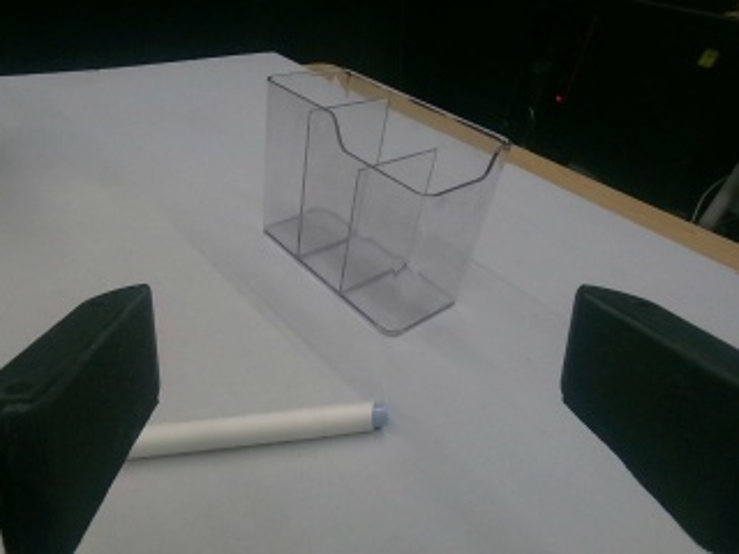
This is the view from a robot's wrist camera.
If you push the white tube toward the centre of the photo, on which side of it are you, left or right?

left

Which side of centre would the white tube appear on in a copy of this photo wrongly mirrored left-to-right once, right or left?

right

